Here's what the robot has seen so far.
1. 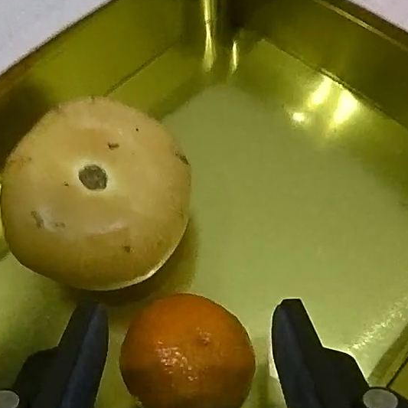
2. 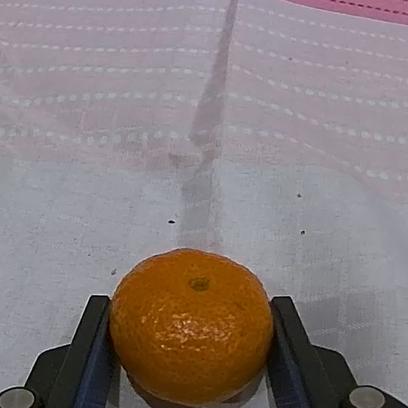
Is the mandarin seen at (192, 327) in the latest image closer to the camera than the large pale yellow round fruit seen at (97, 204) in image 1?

yes

